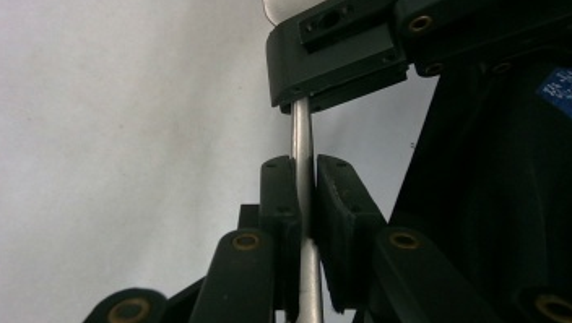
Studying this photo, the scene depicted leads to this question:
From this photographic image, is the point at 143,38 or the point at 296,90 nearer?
the point at 296,90

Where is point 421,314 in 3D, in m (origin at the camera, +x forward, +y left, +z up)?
(0.050, -0.019, -0.022)

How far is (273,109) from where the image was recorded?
177mm

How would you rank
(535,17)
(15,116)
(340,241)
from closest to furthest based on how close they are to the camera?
(340,241), (535,17), (15,116)

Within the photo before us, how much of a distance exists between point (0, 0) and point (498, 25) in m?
0.192

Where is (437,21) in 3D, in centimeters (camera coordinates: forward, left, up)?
(8.1, -3.5, 3.2)

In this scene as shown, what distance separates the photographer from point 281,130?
0.585 ft

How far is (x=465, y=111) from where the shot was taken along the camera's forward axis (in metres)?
0.250

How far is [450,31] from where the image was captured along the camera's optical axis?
0.297 feet

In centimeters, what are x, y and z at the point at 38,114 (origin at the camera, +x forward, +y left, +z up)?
(15.1, 11.0, 2.1)

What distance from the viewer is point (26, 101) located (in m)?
0.150

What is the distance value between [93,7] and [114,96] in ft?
0.139

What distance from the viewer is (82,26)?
157 mm

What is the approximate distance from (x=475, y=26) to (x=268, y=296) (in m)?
0.083

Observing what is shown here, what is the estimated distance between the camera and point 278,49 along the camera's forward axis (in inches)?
3.75

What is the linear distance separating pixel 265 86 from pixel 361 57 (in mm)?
100

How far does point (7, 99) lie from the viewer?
14.8 cm

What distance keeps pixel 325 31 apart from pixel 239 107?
96 millimetres

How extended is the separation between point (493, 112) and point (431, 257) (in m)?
0.227

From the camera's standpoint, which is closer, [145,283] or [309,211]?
[309,211]

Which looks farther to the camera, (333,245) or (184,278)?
(184,278)

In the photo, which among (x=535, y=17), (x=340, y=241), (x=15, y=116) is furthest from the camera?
(x=15, y=116)

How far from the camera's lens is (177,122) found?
0.544ft
